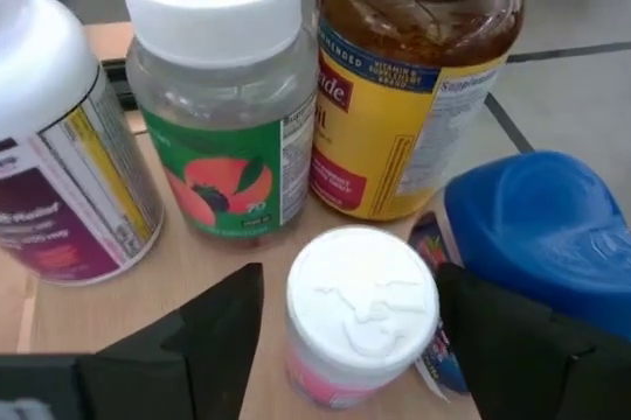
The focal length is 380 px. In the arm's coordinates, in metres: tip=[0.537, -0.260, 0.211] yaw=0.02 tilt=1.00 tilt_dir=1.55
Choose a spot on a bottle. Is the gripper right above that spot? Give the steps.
Bottle: at (44, 181)
Going straight down, the gripper lands at: (348, 276)
Gap right in the picture ~ -0.091 m
Gap up in the picture ~ 0.023 m
Picture right, in the arm's axes = (cos(yaw), sin(yaw)) = (cos(0.02), sin(0.02)) = (1.000, 0.020)
Picture up, in the arm's axes = (-sin(yaw), cos(yaw)) = (-0.020, 1.000)
Move = gap right * picture right + gap up * picture up = -0.091 * (1.000, 0.020) + 0.023 * (-0.020, 1.000) = (-0.091, 0.021) m
New position = tip + move = (0.537, -0.260) + (-0.091, 0.021) = (0.446, -0.239) m
Distance to move = sqrt((-0.091)**2 + 0.021**2) = 0.093 m
Lined up (within 0.02 m)? 0.093 >= 0.02, so no
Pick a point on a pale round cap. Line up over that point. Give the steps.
Pale round cap: at (206, 34)
Going straight down, the gripper lands at: (348, 276)
Gap right in the picture ~ -0.040 m
Gap up in the picture ~ 0.043 m
Picture right, in the arm's axes = (cos(yaw), sin(yaw)) = (cos(0.02), sin(0.02)) = (1.000, 0.020)
Picture up, in the arm's axes = (-sin(yaw), cos(yaw)) = (-0.020, 1.000)
Move = gap right * picture right + gap up * picture up = -0.040 * (1.000, 0.020) + 0.043 * (-0.020, 1.000) = (-0.041, 0.042) m
New position = tip + move = (0.537, -0.260) + (-0.041, 0.042) = (0.496, -0.218) m
Distance to move = sqrt((-0.041)**2 + 0.042**2) = 0.059 m
Lined up before the move (within 0.02 m)? 0.059 >= 0.02, so no
